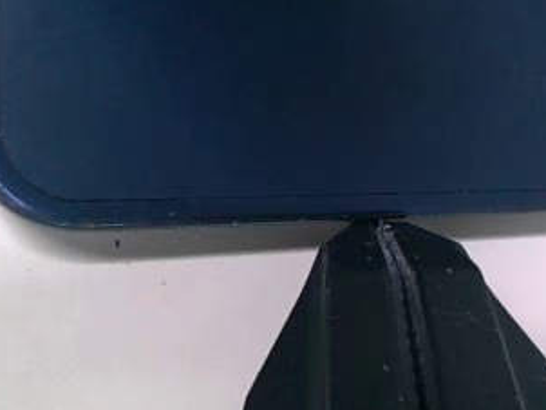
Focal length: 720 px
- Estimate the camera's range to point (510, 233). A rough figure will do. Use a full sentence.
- In this image, the depth of point (510, 233) is roughly 13 cm.
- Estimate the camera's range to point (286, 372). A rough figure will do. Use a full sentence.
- In this image, the depth of point (286, 372) is roughly 7 cm.
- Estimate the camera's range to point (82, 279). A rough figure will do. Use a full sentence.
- In this image, the depth of point (82, 279) is roughly 10 cm.
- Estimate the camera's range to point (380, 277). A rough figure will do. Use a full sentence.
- In this image, the depth of point (380, 277) is roughly 8 cm.
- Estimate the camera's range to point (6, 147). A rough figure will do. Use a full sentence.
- In this image, the depth of point (6, 147) is roughly 9 cm.
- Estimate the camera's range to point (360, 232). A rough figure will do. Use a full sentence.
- In this image, the depth of point (360, 232) is roughly 9 cm.
